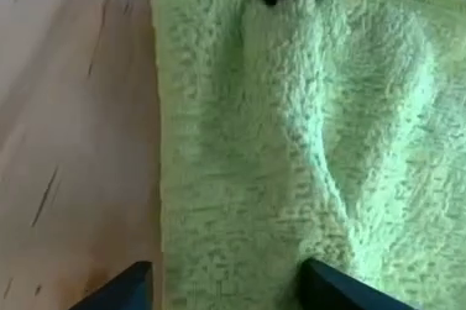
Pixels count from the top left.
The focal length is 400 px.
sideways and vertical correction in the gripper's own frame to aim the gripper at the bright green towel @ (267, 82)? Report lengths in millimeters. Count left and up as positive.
[-12, 50]
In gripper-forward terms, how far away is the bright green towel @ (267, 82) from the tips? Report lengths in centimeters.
2.4
